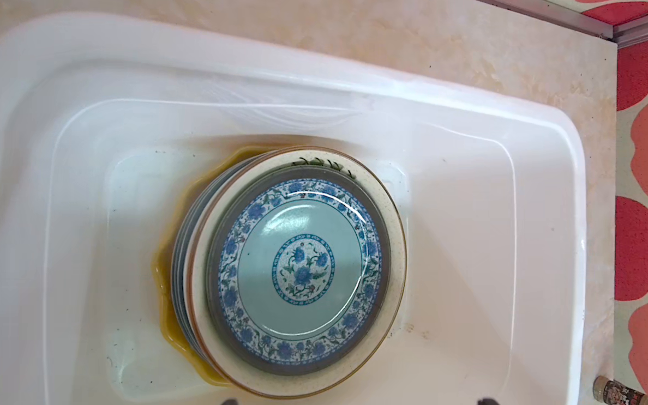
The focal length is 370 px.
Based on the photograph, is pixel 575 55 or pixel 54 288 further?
pixel 575 55

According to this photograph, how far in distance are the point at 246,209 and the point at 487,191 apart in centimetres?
20.1

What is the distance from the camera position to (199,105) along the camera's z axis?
0.617ft

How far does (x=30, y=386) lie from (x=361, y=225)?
0.216 metres

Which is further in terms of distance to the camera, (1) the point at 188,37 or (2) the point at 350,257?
(2) the point at 350,257

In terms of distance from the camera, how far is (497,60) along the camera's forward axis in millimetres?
455

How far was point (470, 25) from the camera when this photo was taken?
434mm

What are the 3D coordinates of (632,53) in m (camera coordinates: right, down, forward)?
(0.565, -0.255, 0.615)

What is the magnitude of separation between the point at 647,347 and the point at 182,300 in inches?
31.14

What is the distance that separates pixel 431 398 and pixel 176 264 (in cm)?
22.4

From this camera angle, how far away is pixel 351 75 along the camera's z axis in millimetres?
166

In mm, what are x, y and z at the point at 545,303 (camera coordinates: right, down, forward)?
(171, 73, 264)

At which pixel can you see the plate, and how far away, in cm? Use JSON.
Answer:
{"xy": [298, 266], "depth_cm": 29.4}

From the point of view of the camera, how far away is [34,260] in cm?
15.1

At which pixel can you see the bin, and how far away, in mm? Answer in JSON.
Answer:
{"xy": [496, 284], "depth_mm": 301}

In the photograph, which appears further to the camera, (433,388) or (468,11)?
(468,11)

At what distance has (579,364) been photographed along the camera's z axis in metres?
0.248

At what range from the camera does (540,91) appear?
19.44 inches

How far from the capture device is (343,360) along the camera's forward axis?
0.293 metres
